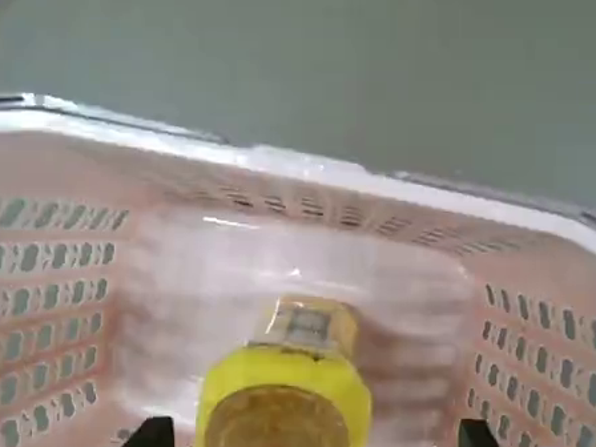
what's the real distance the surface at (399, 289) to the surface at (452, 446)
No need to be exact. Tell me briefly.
Best guess: 0.11 m.

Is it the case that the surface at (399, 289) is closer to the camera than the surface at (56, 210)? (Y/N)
N

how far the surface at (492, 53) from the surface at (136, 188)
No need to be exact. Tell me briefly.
They're about 0.24 m apart.

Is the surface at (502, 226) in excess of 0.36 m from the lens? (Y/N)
N

